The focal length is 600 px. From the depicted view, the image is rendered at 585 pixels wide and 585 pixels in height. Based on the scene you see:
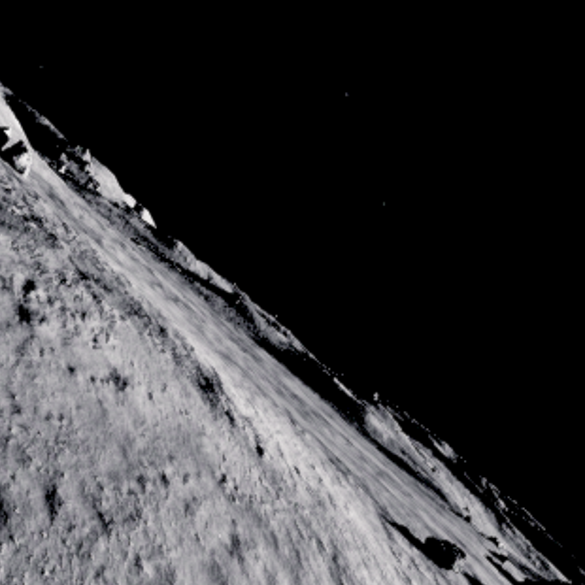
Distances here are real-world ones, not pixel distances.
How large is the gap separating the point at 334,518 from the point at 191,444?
10233mm

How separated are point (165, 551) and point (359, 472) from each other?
126 ft

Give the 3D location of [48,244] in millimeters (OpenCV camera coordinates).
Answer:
(-9268, -1849, 21789)

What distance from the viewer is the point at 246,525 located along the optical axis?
15.2m

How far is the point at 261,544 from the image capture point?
1511 centimetres

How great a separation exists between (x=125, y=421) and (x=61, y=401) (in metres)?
2.20

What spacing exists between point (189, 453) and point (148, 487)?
350 centimetres

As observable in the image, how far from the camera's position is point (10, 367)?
11.3m

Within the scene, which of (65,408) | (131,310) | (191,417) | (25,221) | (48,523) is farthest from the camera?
(131,310)

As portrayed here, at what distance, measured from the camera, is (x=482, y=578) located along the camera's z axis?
167 feet

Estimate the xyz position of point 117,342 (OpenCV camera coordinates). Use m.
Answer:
(-5.41, 1.47, 18.21)

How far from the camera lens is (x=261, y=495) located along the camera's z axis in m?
18.1

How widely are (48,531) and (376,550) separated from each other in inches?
797

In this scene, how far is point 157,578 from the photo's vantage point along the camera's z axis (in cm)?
1017

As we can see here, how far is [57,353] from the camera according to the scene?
535 inches

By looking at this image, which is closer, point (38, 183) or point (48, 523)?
point (48, 523)

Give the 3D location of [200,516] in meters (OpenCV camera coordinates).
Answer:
(-2.07, 4.76, 13.46)

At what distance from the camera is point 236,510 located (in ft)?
50.8

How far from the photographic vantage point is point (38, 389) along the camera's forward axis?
1157 centimetres

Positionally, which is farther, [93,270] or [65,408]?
[93,270]

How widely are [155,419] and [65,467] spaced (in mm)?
5312

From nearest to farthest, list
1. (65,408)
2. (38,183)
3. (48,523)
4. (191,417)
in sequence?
(48,523) → (65,408) → (191,417) → (38,183)

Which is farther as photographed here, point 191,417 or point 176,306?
point 176,306
